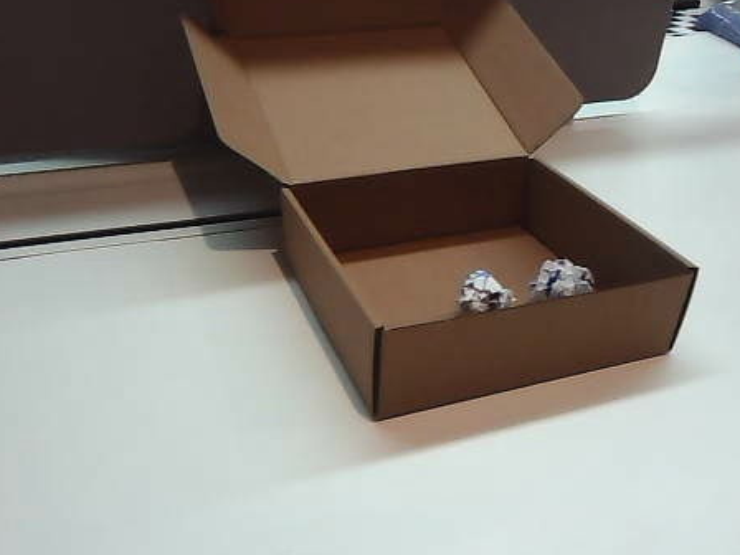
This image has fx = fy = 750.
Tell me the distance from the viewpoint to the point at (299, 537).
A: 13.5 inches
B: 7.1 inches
A
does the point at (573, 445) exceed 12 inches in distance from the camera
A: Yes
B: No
A
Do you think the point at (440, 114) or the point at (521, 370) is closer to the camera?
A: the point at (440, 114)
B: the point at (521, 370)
B
